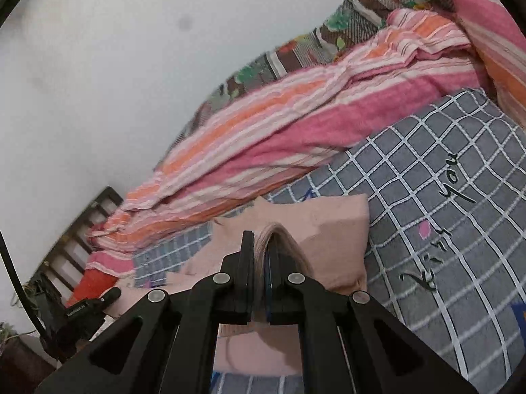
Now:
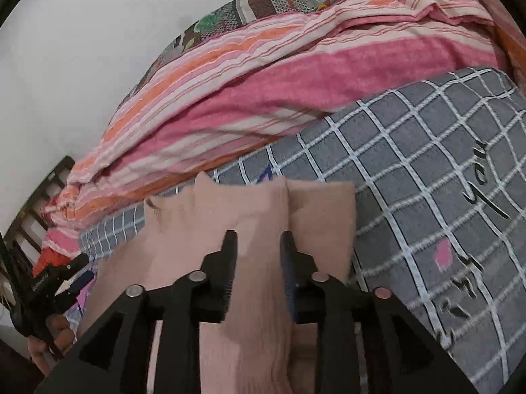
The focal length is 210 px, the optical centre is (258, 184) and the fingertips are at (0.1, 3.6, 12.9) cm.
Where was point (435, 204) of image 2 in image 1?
[419, 201]
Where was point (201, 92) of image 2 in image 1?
[257, 137]
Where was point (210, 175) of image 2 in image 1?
[265, 198]
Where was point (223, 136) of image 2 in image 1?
[274, 169]
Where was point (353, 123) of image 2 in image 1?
[364, 153]
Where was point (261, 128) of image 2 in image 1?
[302, 162]
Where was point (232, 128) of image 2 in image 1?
[281, 163]
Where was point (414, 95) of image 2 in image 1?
[404, 128]
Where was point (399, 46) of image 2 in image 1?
[393, 91]
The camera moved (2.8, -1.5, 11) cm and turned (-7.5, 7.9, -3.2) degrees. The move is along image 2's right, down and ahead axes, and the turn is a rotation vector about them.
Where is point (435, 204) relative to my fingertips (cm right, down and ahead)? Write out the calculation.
Match in image 1: (419, 201)
Lens distortion: large, but it has little effect on this depth
Corrected for the turn = (419, 201) rotated by (7.5, -7.9, 3.2) degrees = (376, 181)
Parallax in x = 376 − 435 = -59 px
Pixels from centre = 376 − 258 = 118 px
Depth = (focal length × move right − pixels from centre × move ahead) / parallax = (210 × 2.8 − 118 × 11) / (-59) = (588 − 1298) / (-59) = -710 / (-59) = 12.0 cm
Right of the camera ≈ 13.8 cm
Down from the camera ≈ 1.6 cm
Offset = (right, down, depth) − fingertips = (13.8, 1.6, 12.0) − (0.1, 3.6, 12.9) = (13.7, -2.0, -0.9) cm
Is that point where the fingertips would close? no
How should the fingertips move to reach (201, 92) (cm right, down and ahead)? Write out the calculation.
Match in image 1: (257, 137)
Lens distortion: too large to triangulate
Depth ≈ 25.7 cm
Right of the camera ≈ -7.7 cm
Down from the camera ≈ -12.4 cm
Offset = (right, down, depth) − fingertips = (-7.7, -12.4, 25.7) − (0.1, 3.6, 12.9) = (-7.8, -16.0, 12.8) cm
Is that point where the fingertips would close? no
